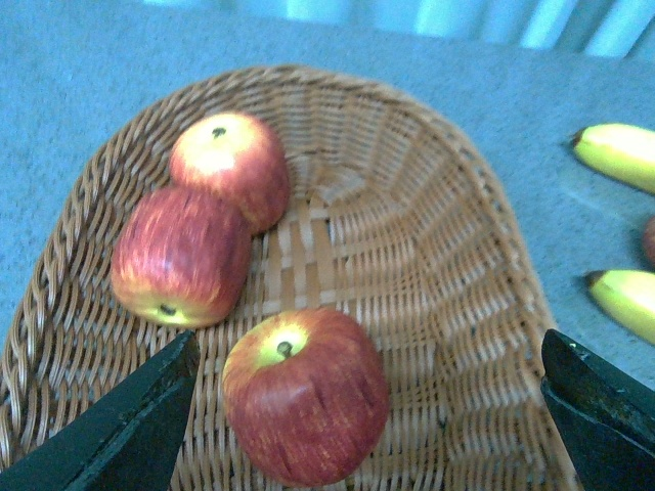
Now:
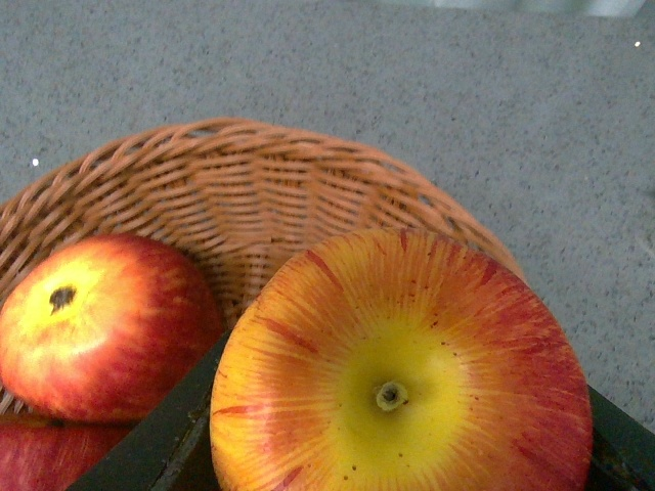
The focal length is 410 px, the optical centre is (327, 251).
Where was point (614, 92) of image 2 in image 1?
[538, 91]
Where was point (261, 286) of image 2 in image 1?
[308, 181]
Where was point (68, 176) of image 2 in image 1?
[200, 87]
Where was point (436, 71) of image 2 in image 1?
[419, 70]
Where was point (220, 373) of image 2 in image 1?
on the gripper
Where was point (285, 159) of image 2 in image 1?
[334, 88]
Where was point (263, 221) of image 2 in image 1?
[313, 135]
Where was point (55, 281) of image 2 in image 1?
[213, 124]
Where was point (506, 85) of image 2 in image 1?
[466, 82]
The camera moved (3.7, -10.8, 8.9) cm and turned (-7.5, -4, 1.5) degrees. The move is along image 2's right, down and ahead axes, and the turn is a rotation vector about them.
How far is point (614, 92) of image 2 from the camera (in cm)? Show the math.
Same point in image 1: (538, 91)
Lens distortion: small
Corrected for the turn = (538, 91) rotated by (7.5, 4, -1.5) degrees = (586, 10)
Parallax in y = 10 - 92 = -82 px
Pixels from centre = 10 - 251 = -241 px
Depth = (focal length * move down - pixels from centre * move ahead) / parallax = (410 * (-10.8) - (-241) * 8.9) / (-82) = (-4428 - (-2144.9)) / (-82) = -2283.1 / (-82) = 27.8 cm
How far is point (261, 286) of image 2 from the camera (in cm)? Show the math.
Same point in image 1: (308, 181)
Lens distortion: small
Corrected for the turn = (308, 181) rotated by (7.5, 4, -1.5) degrees = (334, 124)
Parallax in y = 124 - 286 = -162 px
Pixels from centre = 124 - 251 = -127 px
Depth = (focal length * move down - pixels from centre * move ahead) / parallax = (410 * (-10.8) - (-127) * 8.9) / (-162) = (-4428 - (-1130.3)) / (-162) = -3297.7 / (-162) = 20.4 cm
